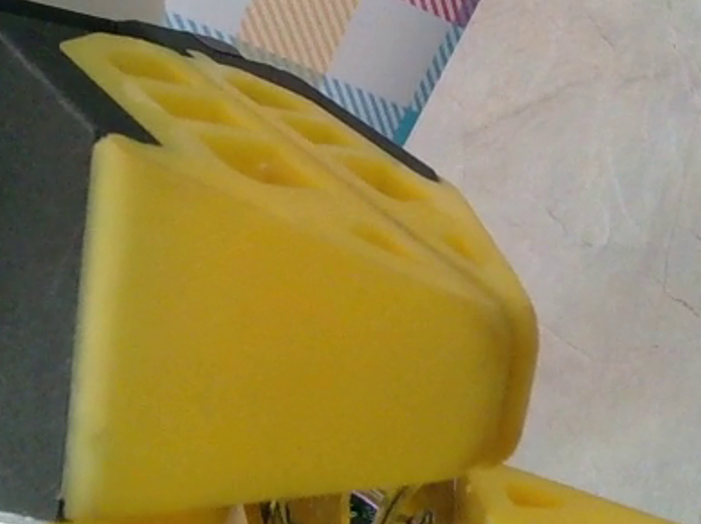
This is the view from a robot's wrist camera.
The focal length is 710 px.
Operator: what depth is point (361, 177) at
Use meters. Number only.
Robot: 0.084
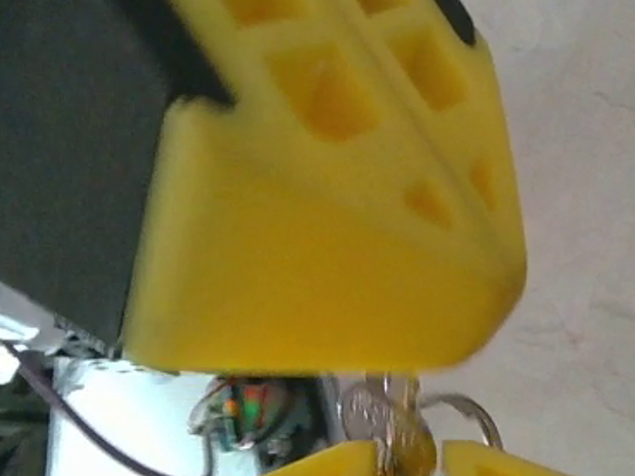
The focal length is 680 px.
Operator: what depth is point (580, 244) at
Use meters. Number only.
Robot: 0.286
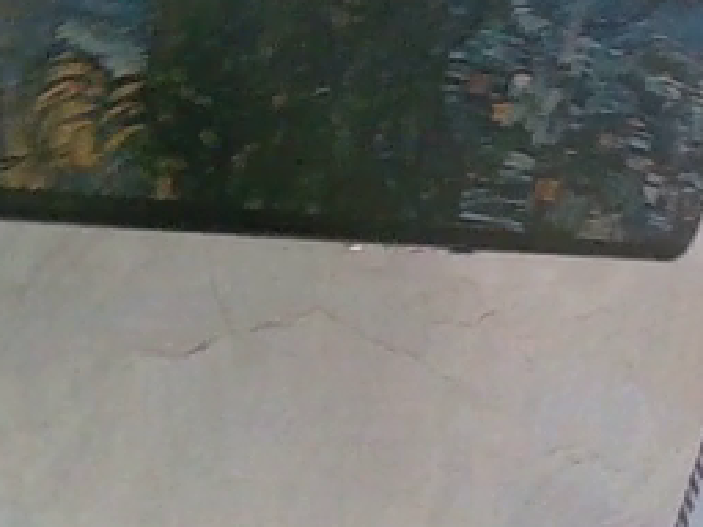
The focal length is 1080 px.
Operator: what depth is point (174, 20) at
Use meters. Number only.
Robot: 0.143
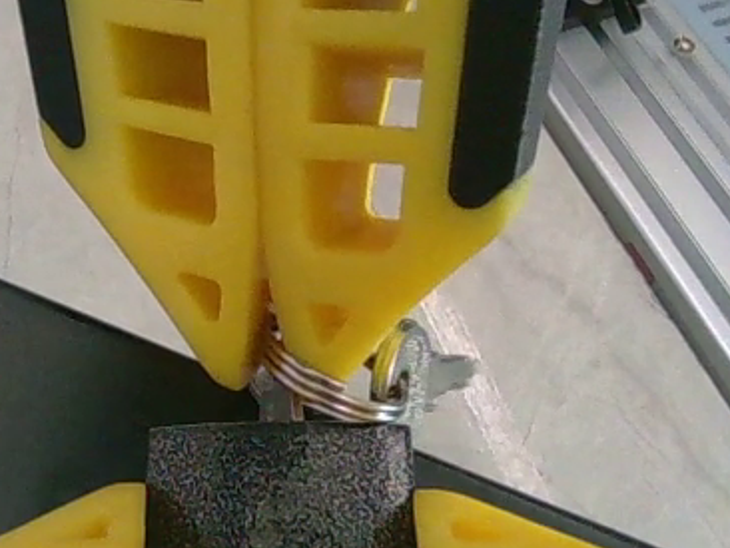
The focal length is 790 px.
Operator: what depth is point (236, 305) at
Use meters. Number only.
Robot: 0.087
